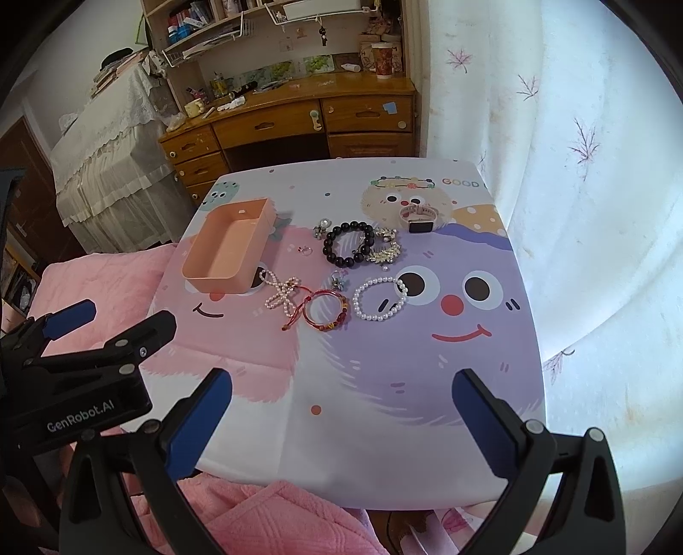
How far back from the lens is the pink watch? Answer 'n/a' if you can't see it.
The camera is 431 mm from the pink watch.
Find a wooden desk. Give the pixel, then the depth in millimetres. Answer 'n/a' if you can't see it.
(x=295, y=120), 848 mm
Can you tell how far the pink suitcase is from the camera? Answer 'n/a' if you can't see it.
n/a
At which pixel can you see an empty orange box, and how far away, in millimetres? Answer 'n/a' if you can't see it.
(x=229, y=250), 454 mm
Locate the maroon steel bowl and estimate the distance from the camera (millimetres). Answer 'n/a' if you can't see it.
n/a
